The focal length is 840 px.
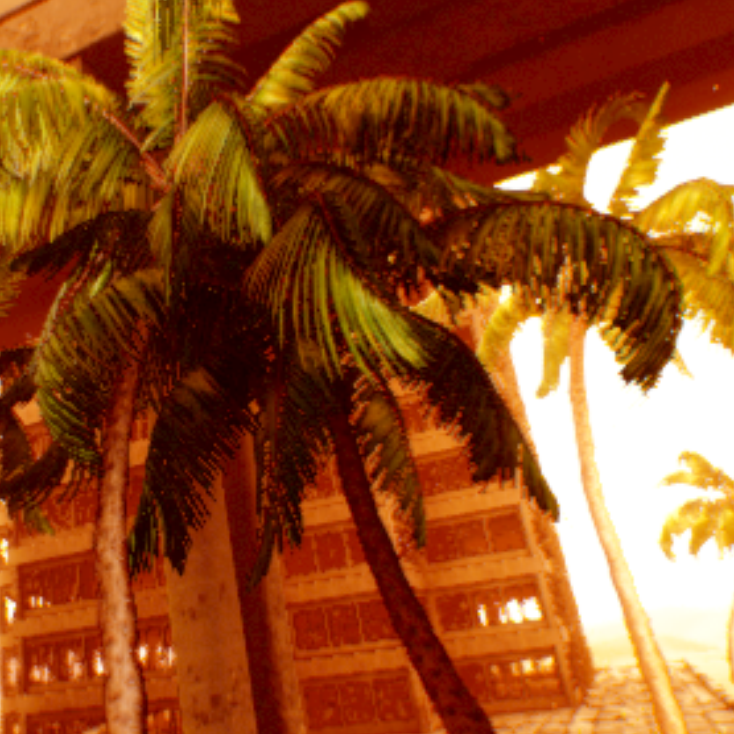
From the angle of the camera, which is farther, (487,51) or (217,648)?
(487,51)

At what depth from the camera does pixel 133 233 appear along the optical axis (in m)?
9.89

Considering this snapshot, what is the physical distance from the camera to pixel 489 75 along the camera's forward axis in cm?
2120

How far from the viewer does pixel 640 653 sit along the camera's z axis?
18442 millimetres

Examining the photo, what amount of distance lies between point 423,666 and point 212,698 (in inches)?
386

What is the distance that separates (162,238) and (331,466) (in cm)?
2878

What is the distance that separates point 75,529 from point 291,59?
28.0 m

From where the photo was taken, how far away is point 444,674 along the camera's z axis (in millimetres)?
7967

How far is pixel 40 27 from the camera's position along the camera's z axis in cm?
1699

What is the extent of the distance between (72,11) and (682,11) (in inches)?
525

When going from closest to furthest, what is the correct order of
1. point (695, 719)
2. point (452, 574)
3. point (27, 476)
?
point (27, 476) → point (695, 719) → point (452, 574)

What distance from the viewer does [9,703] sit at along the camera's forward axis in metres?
37.5

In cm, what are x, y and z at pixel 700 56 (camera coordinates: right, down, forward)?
(788, -771, 2369)

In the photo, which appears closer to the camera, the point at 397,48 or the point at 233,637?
the point at 233,637

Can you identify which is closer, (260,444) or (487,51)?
(260,444)

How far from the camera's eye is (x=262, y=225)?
666cm

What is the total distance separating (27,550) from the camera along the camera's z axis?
110 feet

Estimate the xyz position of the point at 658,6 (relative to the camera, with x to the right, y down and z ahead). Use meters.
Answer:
(5.99, -7.83, 20.52)

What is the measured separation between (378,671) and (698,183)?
22.6 meters

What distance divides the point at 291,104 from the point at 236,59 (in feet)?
37.3

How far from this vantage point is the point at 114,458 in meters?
7.84

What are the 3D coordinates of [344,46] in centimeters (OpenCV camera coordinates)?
(-68, -710, 1924)

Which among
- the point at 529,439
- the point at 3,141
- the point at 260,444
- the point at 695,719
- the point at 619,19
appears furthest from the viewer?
the point at 529,439
